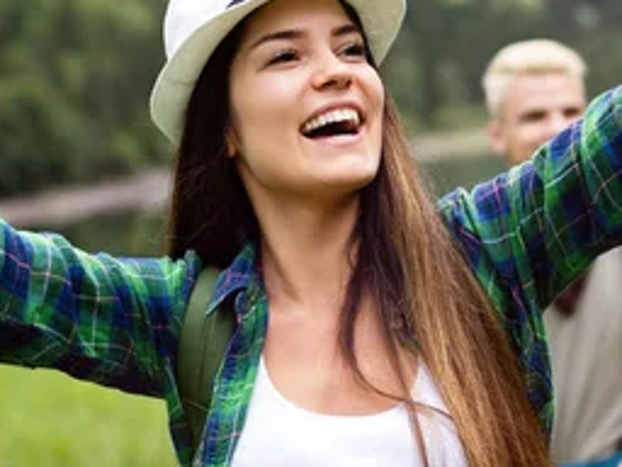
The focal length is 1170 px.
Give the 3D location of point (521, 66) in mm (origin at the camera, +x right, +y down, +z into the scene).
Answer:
(657, -519, 3602)

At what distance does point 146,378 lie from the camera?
202 centimetres

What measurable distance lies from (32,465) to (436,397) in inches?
270

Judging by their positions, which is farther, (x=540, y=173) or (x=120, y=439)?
(x=120, y=439)

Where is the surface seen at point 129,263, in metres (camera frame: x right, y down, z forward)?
(-0.30, 0.05, 1.96)

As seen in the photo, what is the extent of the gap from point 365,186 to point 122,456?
6.82 metres

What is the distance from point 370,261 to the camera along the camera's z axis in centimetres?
194

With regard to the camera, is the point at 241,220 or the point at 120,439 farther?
the point at 120,439

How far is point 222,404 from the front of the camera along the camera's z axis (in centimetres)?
178

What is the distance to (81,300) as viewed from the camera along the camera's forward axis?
192 cm

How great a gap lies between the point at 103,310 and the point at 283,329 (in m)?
0.30

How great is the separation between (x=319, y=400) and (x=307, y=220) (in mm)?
334

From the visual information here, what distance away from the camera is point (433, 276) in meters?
1.83

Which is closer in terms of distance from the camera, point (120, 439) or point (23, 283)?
point (23, 283)

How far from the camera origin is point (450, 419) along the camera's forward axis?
1.74 m

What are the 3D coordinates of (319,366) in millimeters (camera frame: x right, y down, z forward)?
(14, 206, 1848)

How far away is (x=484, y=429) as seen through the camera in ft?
5.67

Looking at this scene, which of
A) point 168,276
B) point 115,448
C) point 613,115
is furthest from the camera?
point 115,448

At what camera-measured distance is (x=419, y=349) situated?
1815 mm

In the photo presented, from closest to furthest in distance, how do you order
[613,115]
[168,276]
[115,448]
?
[613,115] < [168,276] < [115,448]

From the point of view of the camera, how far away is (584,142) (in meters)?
1.74

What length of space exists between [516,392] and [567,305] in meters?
1.51

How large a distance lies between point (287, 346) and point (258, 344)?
60 millimetres
